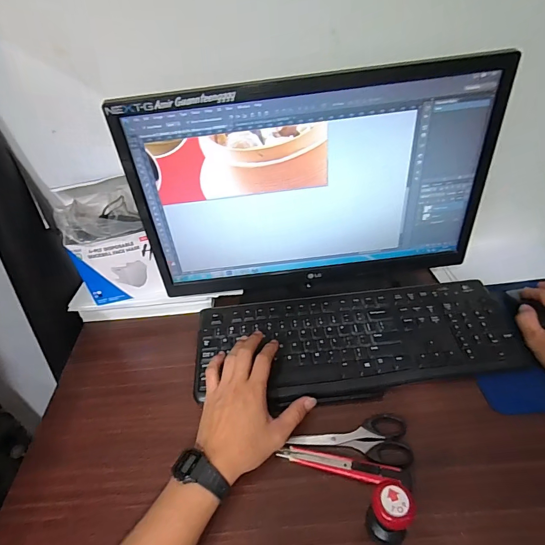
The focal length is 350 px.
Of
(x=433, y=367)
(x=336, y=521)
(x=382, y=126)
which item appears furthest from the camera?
(x=433, y=367)

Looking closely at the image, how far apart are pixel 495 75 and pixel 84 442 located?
635 millimetres

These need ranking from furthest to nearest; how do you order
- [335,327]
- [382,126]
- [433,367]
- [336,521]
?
1. [335,327]
2. [433,367]
3. [382,126]
4. [336,521]

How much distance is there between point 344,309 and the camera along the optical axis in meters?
0.540

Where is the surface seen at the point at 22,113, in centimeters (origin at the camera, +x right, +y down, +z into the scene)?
(-33.6, -21.3, 46.3)

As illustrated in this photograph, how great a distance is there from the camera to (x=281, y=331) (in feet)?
1.708

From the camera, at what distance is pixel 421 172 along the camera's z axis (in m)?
0.438

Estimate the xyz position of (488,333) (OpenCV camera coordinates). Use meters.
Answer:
(0.298, 0.083, 0.499)

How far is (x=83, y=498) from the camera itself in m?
0.406

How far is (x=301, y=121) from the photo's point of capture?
0.390 m

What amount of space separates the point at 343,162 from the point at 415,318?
0.814ft

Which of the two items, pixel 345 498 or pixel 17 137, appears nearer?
pixel 345 498

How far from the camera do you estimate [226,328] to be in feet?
1.749

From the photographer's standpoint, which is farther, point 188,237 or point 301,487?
point 188,237

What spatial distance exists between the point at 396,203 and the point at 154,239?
0.323 m

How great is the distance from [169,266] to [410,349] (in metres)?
0.353

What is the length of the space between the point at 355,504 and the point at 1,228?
573 mm

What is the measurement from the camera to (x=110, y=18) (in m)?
0.410

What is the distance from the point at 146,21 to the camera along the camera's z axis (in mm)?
428

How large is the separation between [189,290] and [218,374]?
0.144 m

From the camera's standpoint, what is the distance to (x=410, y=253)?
20.20 inches

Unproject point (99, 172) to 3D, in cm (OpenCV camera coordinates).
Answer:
(-25.4, -14.7, 51.0)

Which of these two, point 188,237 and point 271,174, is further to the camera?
point 188,237
